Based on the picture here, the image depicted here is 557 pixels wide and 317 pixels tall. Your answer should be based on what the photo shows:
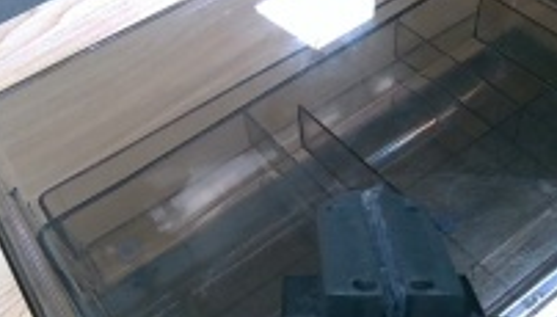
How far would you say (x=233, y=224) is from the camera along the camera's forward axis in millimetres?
221

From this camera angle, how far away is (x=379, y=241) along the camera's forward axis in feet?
0.30

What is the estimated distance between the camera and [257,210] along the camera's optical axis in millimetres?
224

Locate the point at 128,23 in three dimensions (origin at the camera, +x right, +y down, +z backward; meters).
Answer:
(-0.083, -0.074, -0.341)

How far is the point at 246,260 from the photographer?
0.21m

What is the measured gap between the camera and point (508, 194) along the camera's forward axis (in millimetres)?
225

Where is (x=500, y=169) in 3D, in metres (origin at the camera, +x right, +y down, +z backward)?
(0.088, 0.004, -0.234)

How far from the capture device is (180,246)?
0.21 meters

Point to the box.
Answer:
[136, 128]

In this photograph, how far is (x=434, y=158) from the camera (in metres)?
0.24

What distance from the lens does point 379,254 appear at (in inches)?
3.47
